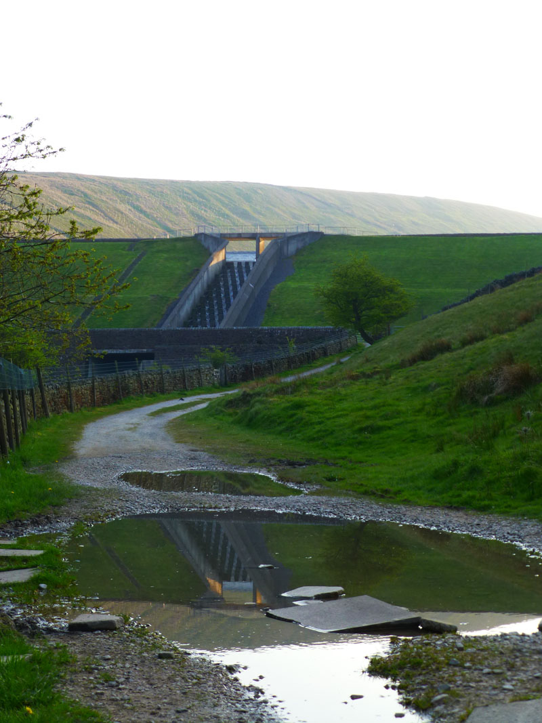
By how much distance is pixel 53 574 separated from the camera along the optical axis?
9.79 metres

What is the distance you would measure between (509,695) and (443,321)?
112ft

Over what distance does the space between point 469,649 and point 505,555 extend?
173 inches

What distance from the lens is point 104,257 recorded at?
48.9 feet

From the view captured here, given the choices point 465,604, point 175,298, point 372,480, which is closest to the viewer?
point 465,604

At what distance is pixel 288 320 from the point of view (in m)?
70.1

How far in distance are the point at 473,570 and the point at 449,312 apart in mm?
31768

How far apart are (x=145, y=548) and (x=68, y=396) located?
2580cm

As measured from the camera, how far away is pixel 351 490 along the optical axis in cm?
1688

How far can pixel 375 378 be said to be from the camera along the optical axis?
29.4m

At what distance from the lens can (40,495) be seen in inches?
599

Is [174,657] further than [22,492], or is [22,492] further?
[22,492]

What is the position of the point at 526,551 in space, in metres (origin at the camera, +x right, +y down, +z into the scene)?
(4.09, 3.04, 11.37)

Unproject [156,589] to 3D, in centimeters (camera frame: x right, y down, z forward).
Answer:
(-155, 311, 966)

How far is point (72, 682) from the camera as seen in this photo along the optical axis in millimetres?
6320

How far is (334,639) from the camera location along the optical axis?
7.85 meters

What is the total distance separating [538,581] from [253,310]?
6698 centimetres

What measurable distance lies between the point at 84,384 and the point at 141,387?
573 cm

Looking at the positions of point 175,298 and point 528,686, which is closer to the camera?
point 528,686

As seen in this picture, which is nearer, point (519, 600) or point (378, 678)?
point (378, 678)

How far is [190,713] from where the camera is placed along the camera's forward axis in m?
5.86

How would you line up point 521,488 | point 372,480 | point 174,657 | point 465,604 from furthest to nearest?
point 372,480 → point 521,488 → point 465,604 → point 174,657

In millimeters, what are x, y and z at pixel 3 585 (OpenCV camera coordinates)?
(-3542, 2963, 9406)
